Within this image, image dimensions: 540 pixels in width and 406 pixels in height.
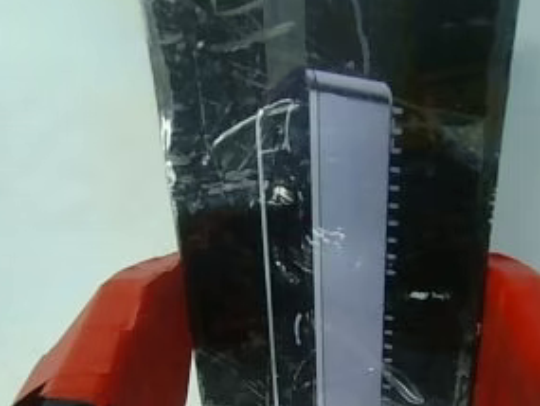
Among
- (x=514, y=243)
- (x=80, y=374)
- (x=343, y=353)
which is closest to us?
(x=80, y=374)

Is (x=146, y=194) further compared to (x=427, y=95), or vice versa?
(x=146, y=194)

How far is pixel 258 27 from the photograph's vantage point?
3.85 inches

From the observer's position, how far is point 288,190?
10.3cm

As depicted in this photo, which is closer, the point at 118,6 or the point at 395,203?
the point at 395,203

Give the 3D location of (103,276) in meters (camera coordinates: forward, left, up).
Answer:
(0.162, 0.046, -0.020)

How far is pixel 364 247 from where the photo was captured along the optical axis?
0.101 m

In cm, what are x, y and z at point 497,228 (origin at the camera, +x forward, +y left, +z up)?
(15.1, -6.1, -0.6)

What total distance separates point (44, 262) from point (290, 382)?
87 mm

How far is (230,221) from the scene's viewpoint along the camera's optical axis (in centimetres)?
10.7

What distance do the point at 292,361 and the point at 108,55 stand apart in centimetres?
9.2

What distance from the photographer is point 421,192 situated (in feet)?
0.319

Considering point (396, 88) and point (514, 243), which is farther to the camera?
point (514, 243)

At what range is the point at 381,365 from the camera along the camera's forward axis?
10.4 cm

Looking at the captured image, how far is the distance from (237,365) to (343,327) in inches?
0.93

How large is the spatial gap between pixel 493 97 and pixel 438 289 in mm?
33

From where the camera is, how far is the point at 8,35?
0.158 m

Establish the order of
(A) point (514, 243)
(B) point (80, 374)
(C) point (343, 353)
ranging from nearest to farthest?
(B) point (80, 374), (C) point (343, 353), (A) point (514, 243)

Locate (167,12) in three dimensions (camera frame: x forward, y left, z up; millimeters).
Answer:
(101, 16, 29)

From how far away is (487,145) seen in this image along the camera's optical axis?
0.093 m

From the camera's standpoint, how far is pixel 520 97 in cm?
14.8
